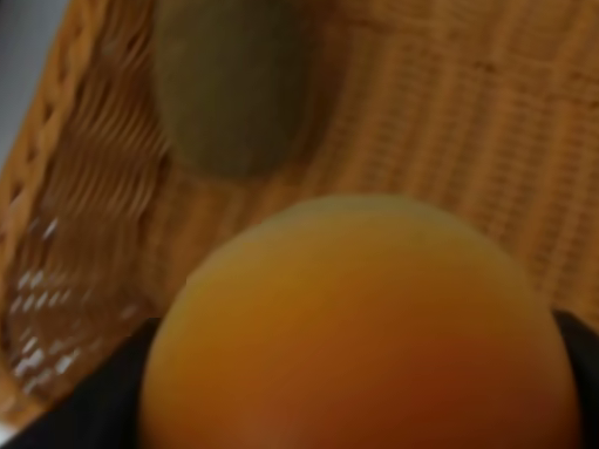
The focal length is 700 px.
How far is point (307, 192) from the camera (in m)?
0.27
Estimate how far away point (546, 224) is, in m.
0.27
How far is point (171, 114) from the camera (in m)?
0.23
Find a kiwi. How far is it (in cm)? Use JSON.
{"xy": [231, 39], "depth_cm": 22.9}
